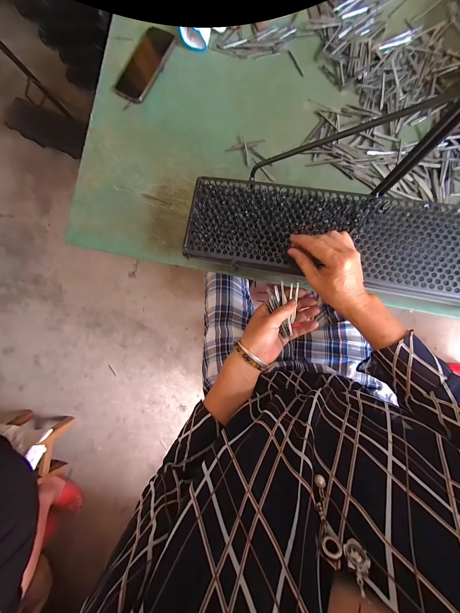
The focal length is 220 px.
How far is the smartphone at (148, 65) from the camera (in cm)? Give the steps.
Opposite edges: (164, 30), (125, 99)
Actual size across the view ~ 17.7 cm
Size in pixels = sqrt((164 - 125)**2 + (99 - 30)**2) = 79 px
Distance from the camera = focal length * actual size / size in pixels = 220 * 17.7 / 79 = 49.3 cm
